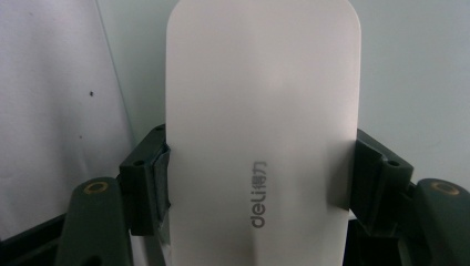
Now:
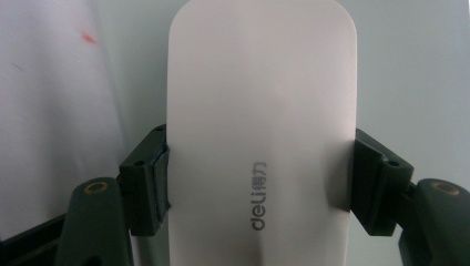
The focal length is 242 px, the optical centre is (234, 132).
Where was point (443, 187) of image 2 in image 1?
on the gripper
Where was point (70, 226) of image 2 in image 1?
on the gripper
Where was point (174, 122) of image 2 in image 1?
moved
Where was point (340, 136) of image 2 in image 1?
moved
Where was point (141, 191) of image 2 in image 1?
on the gripper
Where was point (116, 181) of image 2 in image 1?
on the gripper
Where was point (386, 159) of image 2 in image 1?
on the gripper
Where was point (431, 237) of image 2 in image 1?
on the gripper
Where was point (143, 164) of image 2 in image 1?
on the gripper
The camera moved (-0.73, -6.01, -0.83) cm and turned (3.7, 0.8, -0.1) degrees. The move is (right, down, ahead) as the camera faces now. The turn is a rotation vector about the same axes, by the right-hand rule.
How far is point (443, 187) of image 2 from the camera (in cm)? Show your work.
In image 1: it moves with the camera, so can't triangulate
Estimated depth ~ 6.6 cm
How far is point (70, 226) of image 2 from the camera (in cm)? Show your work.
In image 1: it moves with the camera, so can't triangulate
Estimated depth ~ 5.3 cm
